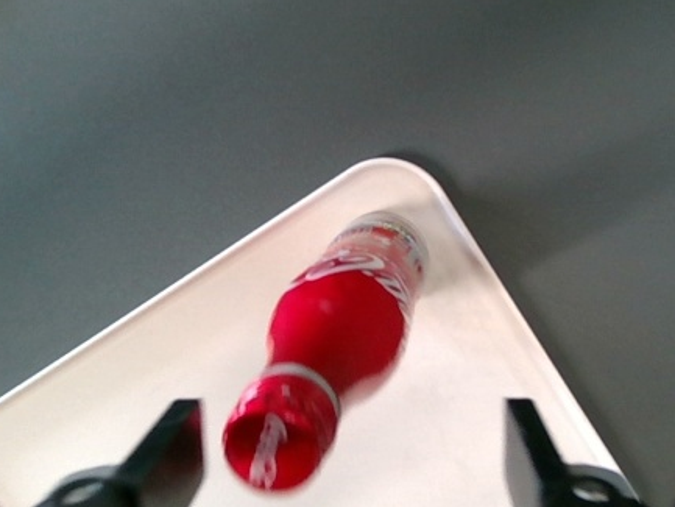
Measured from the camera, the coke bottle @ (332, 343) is 18.2 centimetres away.
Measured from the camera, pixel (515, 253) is 31.5 centimetres away.
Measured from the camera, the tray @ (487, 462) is 34.4 centimetres away.
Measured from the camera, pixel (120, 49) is 33.1 centimetres away.
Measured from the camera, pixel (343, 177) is 32.2 centimetres away.
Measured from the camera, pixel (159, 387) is 37.4 centimetres away.
